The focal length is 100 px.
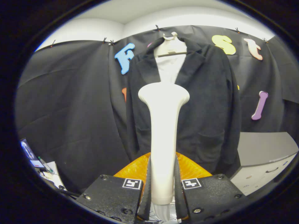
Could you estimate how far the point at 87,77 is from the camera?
0.737 meters

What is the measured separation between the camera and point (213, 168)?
0.282m

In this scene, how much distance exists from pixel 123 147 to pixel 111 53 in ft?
4.018

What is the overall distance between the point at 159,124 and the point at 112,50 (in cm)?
120.5

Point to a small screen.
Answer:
(28, 152)

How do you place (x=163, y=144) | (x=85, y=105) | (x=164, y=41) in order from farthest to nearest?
1. (x=85, y=105)
2. (x=164, y=41)
3. (x=163, y=144)

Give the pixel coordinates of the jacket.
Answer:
[208, 102]

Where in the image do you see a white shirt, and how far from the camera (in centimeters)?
[169, 68], 31.5 centimeters

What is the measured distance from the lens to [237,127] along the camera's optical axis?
0.243 metres

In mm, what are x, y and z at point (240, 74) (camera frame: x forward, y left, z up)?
(452, -652, 339)

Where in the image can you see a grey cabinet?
(266,155)

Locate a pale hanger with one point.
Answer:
(170, 46)

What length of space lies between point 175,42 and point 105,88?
82.9 cm

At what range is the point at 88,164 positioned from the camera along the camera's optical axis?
687 millimetres

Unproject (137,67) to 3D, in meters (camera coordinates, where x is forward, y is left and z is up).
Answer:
(0.360, 0.056, 0.200)

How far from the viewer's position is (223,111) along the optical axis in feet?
0.818

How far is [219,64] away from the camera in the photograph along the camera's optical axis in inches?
9.10

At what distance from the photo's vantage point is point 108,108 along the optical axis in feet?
3.129

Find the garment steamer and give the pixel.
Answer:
[163,124]

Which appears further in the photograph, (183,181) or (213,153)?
(213,153)

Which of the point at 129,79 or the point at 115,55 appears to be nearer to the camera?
the point at 129,79

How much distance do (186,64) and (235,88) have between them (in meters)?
0.192

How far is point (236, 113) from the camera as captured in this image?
0.246 m
